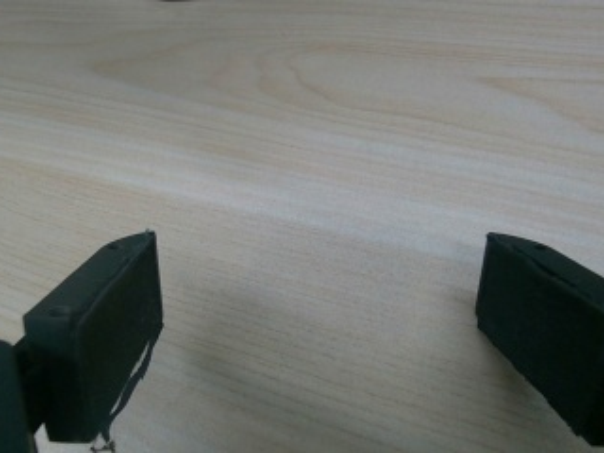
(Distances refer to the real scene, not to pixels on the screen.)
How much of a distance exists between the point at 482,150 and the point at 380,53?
0.183 ft

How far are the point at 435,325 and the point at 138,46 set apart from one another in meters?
0.166

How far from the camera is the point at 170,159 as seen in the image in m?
0.142

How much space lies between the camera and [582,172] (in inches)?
4.74

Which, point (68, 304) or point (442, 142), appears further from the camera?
point (442, 142)

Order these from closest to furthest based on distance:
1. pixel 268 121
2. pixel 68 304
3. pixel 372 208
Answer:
pixel 68 304
pixel 372 208
pixel 268 121

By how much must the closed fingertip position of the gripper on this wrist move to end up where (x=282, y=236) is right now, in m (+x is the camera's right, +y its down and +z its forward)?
(-0.009, -0.003, 0.009)

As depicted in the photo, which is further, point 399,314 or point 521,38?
point 521,38

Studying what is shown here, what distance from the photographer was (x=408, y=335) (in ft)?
0.341

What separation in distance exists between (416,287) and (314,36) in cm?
11.1

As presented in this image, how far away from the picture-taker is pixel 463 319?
104 mm

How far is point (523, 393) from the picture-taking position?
0.095 m

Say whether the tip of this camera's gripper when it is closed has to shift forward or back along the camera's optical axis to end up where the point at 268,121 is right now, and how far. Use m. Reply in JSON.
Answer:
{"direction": "forward", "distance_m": 0.033}

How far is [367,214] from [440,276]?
1.07 inches

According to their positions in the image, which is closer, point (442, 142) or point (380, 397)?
point (380, 397)

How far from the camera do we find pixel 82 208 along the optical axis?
13.7cm

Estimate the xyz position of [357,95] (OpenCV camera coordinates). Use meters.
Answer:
(0.020, -0.047, 0.146)

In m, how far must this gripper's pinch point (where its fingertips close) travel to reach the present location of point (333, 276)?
0.009

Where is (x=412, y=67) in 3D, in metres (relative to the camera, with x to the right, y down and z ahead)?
(0.040, -0.058, 0.150)

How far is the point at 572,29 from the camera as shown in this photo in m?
0.149

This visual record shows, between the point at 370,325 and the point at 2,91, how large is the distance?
187mm

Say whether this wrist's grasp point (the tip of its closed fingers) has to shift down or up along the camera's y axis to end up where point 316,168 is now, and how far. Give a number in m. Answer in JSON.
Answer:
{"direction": "up", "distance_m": 0.025}

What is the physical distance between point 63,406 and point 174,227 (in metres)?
0.074

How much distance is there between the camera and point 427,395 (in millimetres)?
97

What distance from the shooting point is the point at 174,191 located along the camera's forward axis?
135 millimetres

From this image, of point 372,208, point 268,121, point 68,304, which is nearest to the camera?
point 68,304

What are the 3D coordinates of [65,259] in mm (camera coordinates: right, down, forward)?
(-76, 11, 127)
